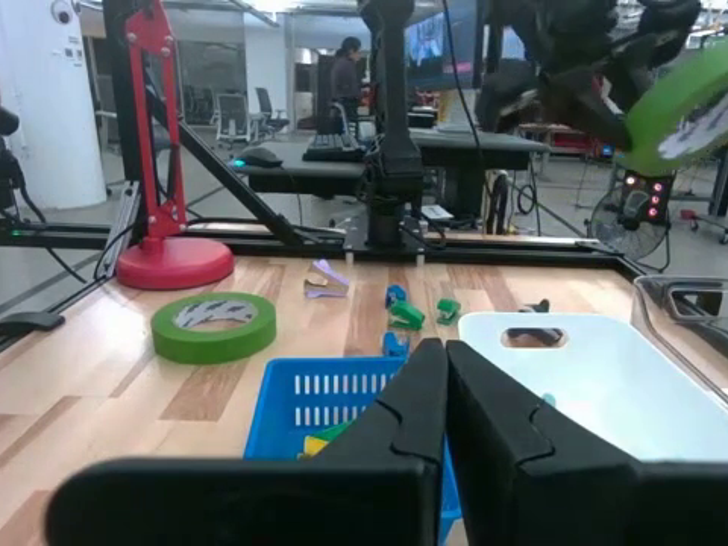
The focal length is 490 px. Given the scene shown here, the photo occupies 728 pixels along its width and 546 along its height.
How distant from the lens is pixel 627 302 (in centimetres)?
61.6

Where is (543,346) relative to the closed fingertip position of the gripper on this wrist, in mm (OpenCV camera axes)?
(143, 47, 323)

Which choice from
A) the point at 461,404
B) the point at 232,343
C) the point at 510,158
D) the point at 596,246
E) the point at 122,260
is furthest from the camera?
the point at 510,158

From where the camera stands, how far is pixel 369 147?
75.7 cm

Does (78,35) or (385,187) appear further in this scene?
(78,35)

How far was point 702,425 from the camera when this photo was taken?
0.282m

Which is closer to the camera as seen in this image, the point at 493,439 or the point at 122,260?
the point at 493,439

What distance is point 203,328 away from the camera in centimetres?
48.5

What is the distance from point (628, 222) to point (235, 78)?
3.164m

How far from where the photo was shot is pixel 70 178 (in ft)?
11.732

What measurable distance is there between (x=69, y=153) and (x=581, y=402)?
12.943 feet

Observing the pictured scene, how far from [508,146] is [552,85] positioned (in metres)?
0.804

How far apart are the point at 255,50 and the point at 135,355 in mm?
3939

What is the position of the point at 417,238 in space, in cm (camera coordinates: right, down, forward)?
(8.5, -5.3, 76.3)

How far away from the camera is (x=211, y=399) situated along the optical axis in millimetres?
413

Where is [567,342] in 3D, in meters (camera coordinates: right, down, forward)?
(0.171, 0.058, 0.400)

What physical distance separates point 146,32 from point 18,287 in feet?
7.761

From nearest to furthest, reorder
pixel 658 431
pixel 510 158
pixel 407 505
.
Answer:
pixel 407 505, pixel 658 431, pixel 510 158

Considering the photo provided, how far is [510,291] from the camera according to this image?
2.109 ft

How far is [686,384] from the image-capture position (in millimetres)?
300

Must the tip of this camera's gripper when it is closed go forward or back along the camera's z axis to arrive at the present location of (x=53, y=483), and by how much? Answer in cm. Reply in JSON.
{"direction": "forward", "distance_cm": 21.7}

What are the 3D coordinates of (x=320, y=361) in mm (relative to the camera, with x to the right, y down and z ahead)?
(-31, 65, 363)

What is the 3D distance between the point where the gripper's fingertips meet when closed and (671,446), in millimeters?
290

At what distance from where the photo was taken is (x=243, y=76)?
397.2cm

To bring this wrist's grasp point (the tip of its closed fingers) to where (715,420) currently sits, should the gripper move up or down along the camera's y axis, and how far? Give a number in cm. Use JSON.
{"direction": "down", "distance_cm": 6.8}

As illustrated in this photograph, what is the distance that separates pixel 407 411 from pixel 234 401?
36.8 centimetres

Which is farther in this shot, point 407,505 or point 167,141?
point 167,141
